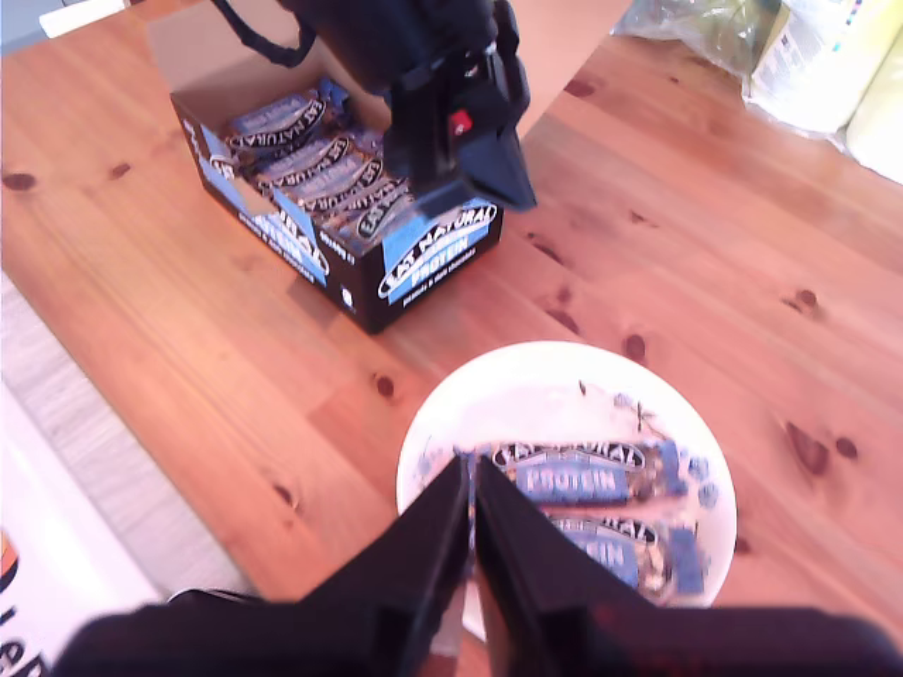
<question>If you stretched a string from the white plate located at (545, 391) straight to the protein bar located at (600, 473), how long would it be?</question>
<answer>7.1 centimetres</answer>
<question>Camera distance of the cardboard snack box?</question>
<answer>50.7 centimetres</answer>
